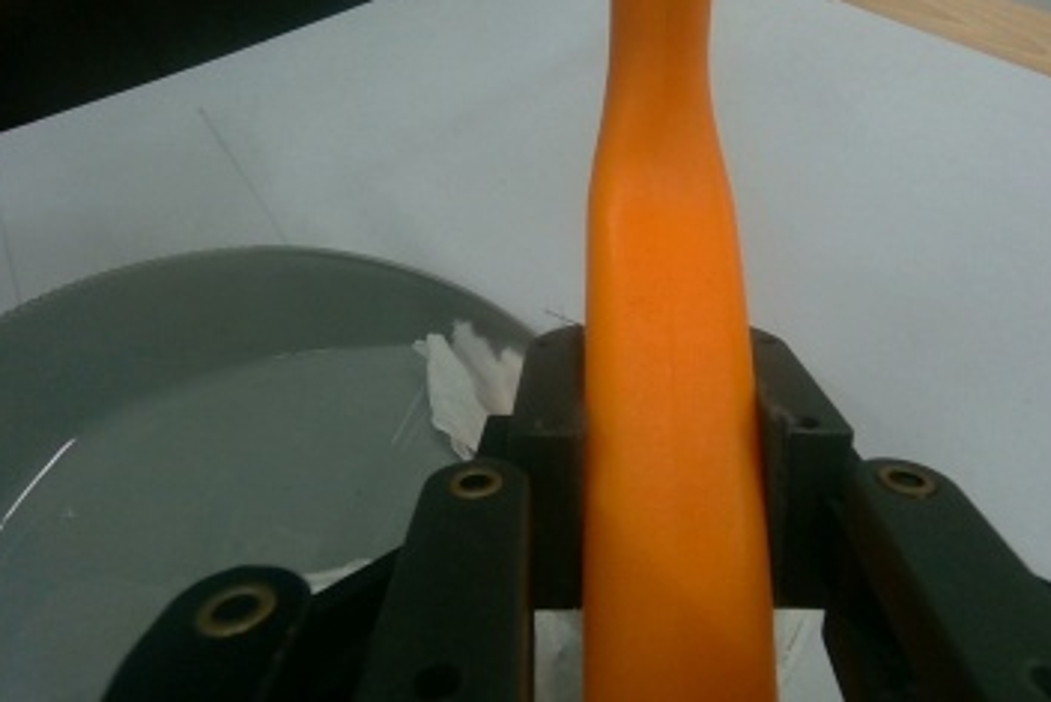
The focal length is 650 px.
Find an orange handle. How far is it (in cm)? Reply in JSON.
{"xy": [679, 628], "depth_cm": 7.2}
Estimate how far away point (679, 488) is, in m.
0.079
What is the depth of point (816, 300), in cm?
21.0
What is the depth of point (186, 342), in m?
0.220
